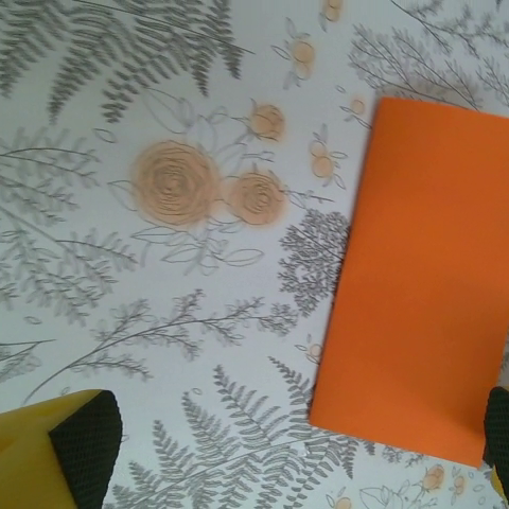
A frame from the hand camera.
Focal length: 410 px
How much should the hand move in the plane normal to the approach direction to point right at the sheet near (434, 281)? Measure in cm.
Right: 7.5 cm, down: 4.1 cm
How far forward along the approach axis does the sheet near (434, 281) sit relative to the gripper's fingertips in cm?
13.0 cm
